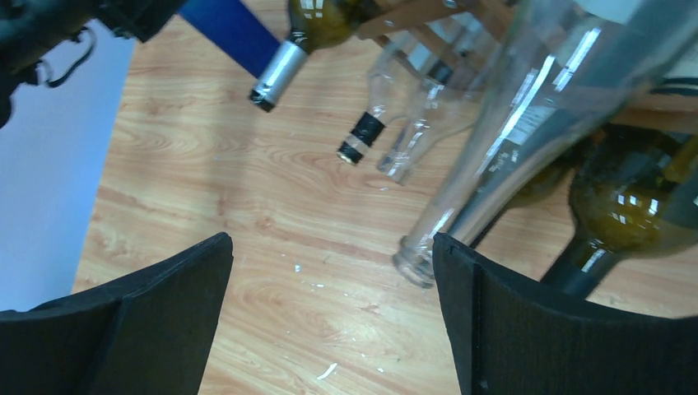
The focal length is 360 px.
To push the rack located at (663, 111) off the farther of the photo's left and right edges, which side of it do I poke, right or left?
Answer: Right
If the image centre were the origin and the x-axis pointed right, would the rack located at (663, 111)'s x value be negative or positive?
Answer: Positive
